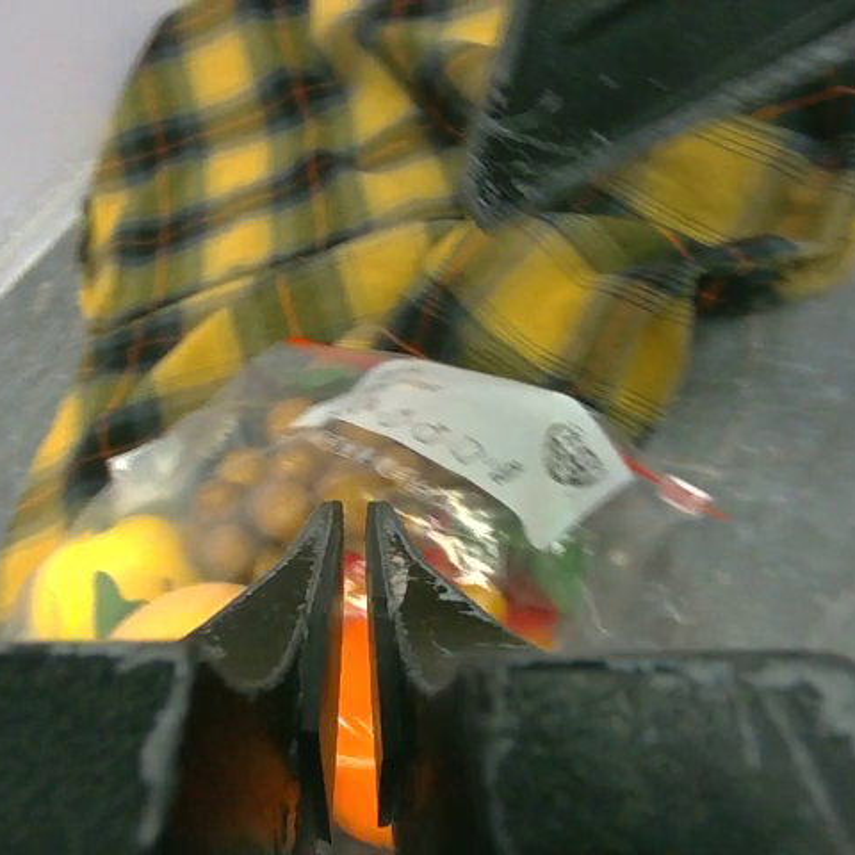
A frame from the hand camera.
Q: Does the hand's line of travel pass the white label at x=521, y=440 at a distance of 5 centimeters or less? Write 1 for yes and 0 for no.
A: 0
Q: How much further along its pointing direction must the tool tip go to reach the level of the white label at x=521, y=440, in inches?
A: 3 inches from the fingertips.
